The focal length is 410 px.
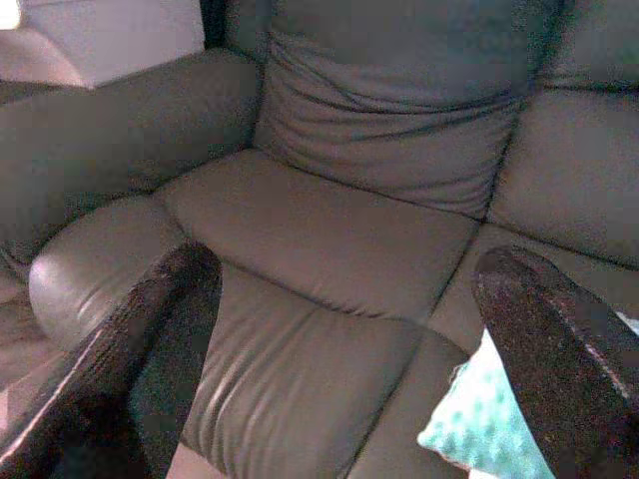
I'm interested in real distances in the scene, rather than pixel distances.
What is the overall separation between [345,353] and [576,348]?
41.5 cm

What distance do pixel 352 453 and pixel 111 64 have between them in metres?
0.75

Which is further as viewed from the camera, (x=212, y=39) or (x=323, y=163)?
(x=212, y=39)

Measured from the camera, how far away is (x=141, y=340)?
0.06 meters

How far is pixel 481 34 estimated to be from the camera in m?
0.61

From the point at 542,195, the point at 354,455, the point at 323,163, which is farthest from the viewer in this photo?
the point at 323,163

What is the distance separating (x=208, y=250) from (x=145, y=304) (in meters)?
0.03

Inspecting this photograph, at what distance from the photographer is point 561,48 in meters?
0.61

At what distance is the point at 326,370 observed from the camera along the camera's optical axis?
0.45 metres

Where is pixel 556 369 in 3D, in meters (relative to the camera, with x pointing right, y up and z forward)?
(0.041, -0.023, 0.071)

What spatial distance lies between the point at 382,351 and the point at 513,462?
182mm

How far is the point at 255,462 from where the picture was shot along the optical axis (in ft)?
1.33

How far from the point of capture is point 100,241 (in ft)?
1.98

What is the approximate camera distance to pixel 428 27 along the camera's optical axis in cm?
62.7

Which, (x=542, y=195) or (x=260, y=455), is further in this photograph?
(x=542, y=195)

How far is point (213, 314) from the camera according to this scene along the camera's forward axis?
0.09 metres

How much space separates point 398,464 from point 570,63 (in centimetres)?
61.1

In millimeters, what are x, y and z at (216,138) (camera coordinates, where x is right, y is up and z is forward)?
(-216, 204, 827)

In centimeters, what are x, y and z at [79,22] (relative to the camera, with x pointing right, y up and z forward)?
(-40.3, 35.9, 67.2)

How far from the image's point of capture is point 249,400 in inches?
16.93

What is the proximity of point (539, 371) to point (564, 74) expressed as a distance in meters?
0.70

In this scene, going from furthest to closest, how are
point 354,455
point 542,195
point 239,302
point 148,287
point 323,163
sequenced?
1. point 323,163
2. point 542,195
3. point 239,302
4. point 354,455
5. point 148,287

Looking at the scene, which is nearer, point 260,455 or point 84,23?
point 260,455
